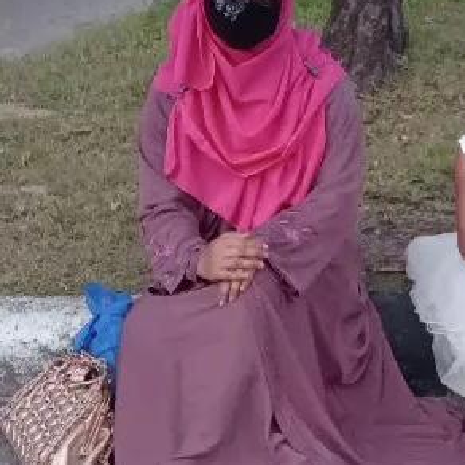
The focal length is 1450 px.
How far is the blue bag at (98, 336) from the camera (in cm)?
379.1
